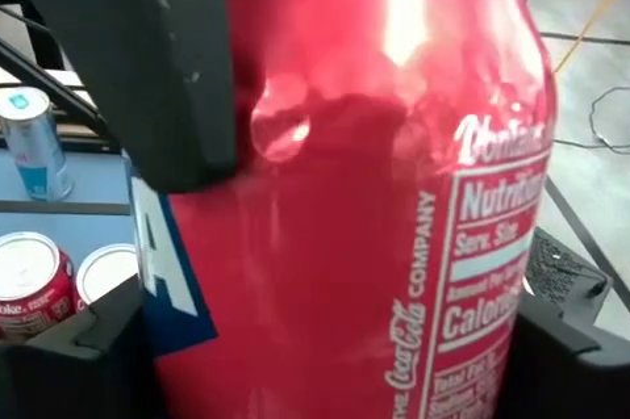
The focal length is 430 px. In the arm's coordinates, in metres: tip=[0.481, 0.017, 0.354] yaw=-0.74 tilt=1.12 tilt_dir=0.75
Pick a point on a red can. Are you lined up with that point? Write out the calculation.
Red can: pixel (23, 269)
Spot straight below the gripper: (314, 277)
Error right in the image ≈ -0.157 m
Error up in the image ≈ 0.103 m
Image right, in the arm's axes = (cos(yaw), sin(yaw)) = (cos(-0.74), sin(-0.74)) = (0.738, -0.674)
Image up, in the arm's axes = (-sin(yaw), cos(yaw)) = (0.674, 0.738)
Move = error right × image right + error up × image up = -0.157 × (0.738, -0.674) + 0.103 × (0.674, 0.738) = (-0.046, 0.182) m
New position = tip + move = (0.481, 0.017) + (-0.046, 0.182) = (0.435, 0.199) m
Length of the move = √((-0.046)² + 0.182²) = 0.188 m
Lined up (within 0.02 m)? 0.188 ≥ 0.02, so no
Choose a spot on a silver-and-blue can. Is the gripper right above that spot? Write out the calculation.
Silver-and-blue can: pixel (23, 105)
Spot straight below the gripper: (314, 277)
Error right in the image ≈ -0.243 m
Error up in the image ≈ 0.313 m
Image right, in the arm's axes = (cos(yaw), sin(yaw)) = (cos(-0.74), sin(-0.74)) = (0.738, -0.674)
Image up, in the arm's axes = (-sin(yaw), cos(yaw)) = (0.674, 0.738)
Move = error right × image right + error up × image up = -0.243 × (0.738, -0.674) + 0.313 × (0.674, 0.738) = (0.032, 0.395) m
New position = tip + move = (0.481, 0.017) + (0.032, 0.395) = (0.513, 0.412) m
Length of the move = √(0.032² + 0.395²) = 0.396 m
Lined up (within 0.02 m)? 0.396 ≥ 0.02, so no
